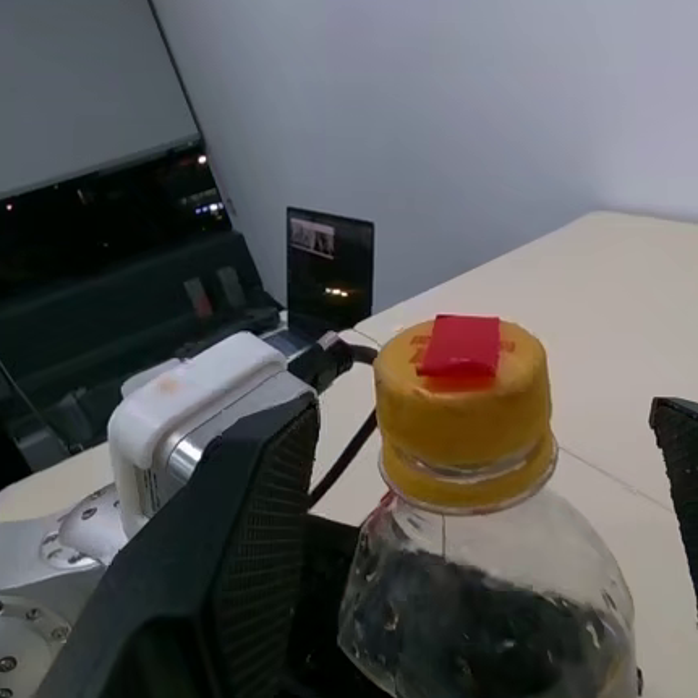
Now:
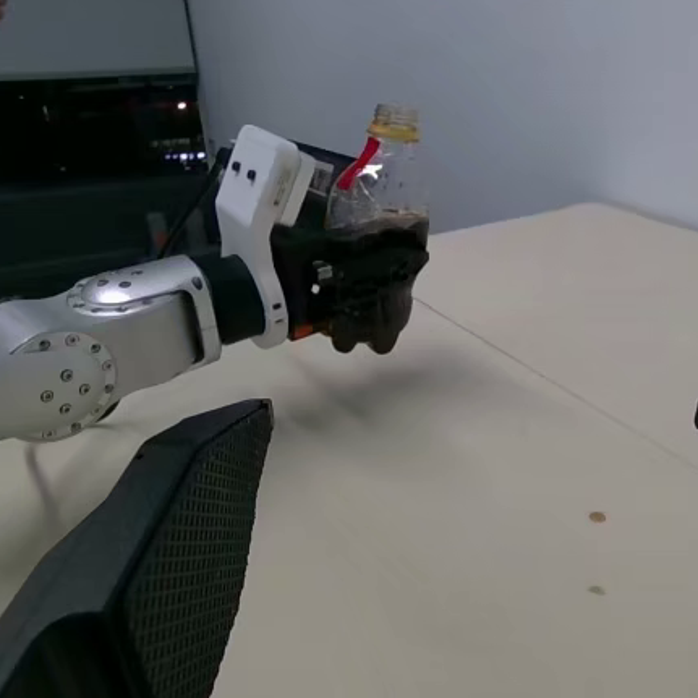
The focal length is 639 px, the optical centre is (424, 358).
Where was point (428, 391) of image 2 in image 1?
hidden
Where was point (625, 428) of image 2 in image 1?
[638, 490]
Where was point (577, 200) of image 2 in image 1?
[582, 208]
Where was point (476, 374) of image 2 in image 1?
hidden
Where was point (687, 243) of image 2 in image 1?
out of view
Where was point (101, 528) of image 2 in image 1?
on the gripper
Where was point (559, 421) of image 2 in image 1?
[571, 492]
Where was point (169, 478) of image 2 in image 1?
on the gripper
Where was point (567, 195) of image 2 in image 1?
[572, 205]
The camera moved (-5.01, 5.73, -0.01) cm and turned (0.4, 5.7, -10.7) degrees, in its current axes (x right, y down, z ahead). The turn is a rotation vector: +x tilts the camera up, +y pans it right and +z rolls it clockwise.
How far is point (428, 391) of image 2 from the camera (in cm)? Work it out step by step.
In image 1: hidden, so can't triangulate
Depth by eye ≈ 43.7 cm
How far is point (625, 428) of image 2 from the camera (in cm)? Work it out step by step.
In image 1: (638, 490)
Lens distortion: small
Corrected for the turn = (638, 490) rotated by (-0.4, -5.7, 10.7) degrees = (542, 522)
Shift in y = 522 − 428 = 94 px
Pixels from centre = 522 − 358 = 164 px
Depth = (focal length × move down − pixels from centre × move ahead) / shift = (639 × 5.73 − 164 × (-0.01)) / 94 = (3661.47 − (-1.64)) / 94 = 3663.11 / 94 = 39.0 cm
